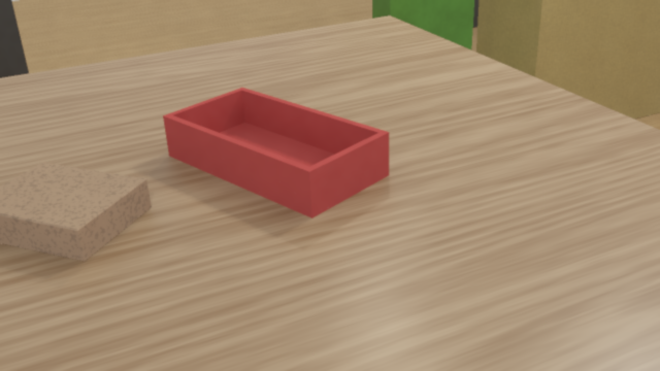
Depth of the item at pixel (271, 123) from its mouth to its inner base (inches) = 1
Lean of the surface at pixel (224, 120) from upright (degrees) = 0
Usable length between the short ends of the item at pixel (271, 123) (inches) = 5
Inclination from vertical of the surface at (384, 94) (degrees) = 90
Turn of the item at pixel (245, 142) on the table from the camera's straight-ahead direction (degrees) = 46
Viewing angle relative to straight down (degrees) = 63
